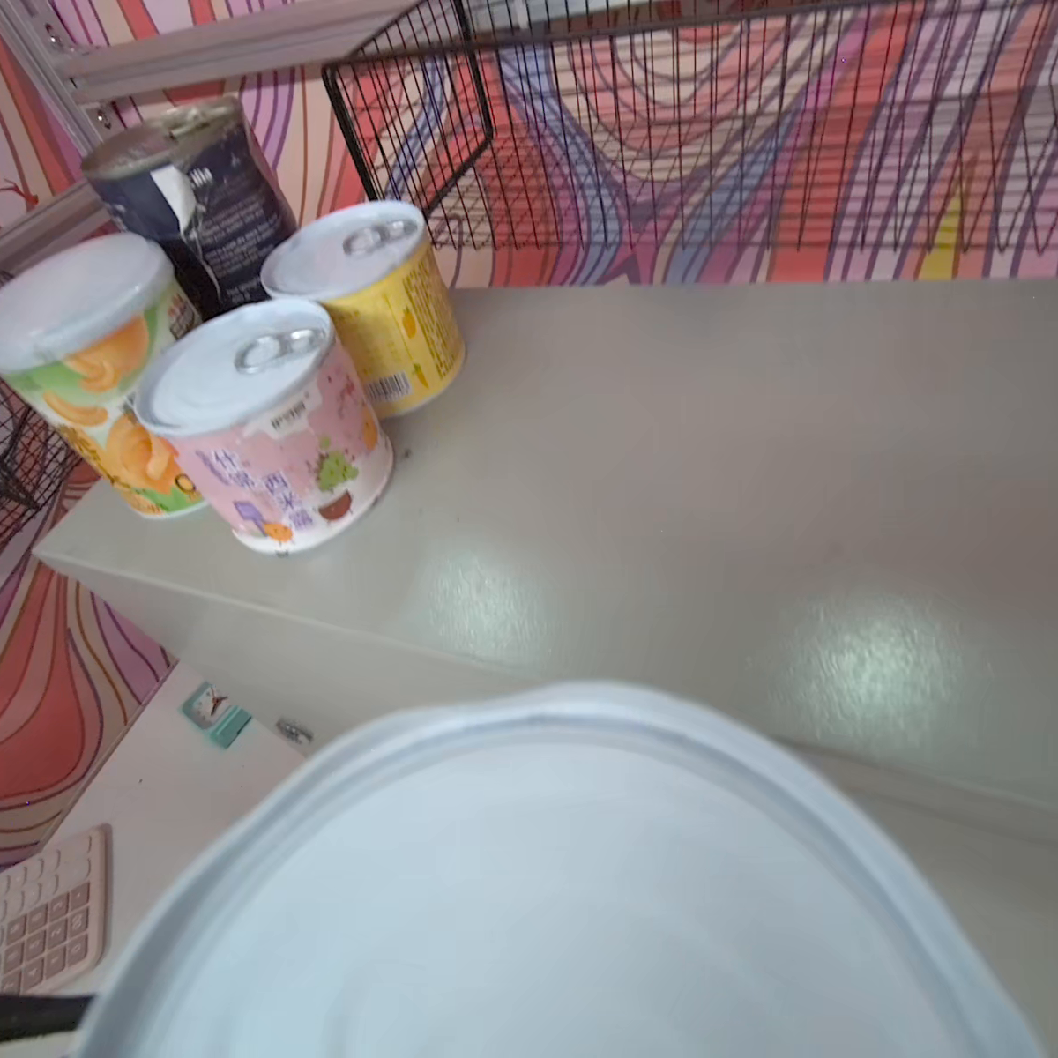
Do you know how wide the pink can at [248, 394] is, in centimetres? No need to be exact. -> 7 cm
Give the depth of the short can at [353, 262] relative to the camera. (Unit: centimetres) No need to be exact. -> 25 cm
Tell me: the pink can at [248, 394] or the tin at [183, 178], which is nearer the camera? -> the pink can
